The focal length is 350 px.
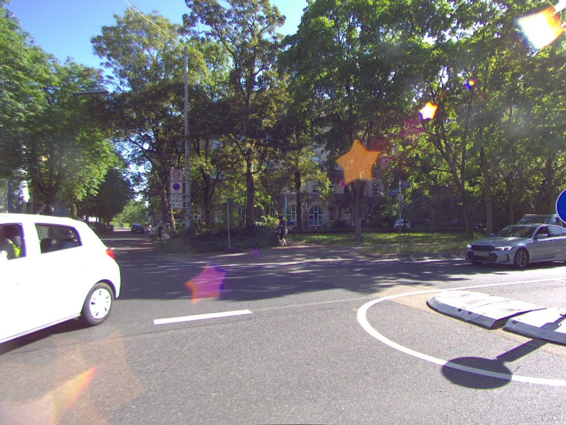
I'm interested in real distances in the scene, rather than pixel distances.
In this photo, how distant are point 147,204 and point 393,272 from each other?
30770 mm

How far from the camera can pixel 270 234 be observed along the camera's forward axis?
64.5 ft

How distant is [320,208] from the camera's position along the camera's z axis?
52.3m

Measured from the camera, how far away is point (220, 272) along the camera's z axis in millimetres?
9282

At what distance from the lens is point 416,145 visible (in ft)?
94.4

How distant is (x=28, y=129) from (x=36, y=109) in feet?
13.0

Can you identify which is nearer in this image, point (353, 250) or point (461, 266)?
point (461, 266)

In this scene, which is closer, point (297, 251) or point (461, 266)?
point (461, 266)

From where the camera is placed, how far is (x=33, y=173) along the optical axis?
1100 inches

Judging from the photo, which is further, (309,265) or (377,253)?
(377,253)

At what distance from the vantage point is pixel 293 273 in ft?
30.2

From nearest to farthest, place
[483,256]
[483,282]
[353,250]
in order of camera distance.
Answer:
1. [483,282]
2. [483,256]
3. [353,250]

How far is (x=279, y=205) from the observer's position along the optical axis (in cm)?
5178

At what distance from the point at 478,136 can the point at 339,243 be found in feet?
28.1

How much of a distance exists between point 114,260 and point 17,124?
51.1 feet

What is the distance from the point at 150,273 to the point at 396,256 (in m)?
9.57

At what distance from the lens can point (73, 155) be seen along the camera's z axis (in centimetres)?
3098

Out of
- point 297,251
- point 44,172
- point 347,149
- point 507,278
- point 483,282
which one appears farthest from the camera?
point 44,172

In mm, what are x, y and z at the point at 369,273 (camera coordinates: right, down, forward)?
(2322, 1561, 9200)

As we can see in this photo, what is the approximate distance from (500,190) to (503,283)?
31552 millimetres

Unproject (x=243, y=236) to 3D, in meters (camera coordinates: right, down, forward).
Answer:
(-2.19, 1.30, 19.74)

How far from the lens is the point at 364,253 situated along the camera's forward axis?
1603 cm

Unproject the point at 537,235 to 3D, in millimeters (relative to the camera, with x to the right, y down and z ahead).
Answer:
(8834, 771, 11661)
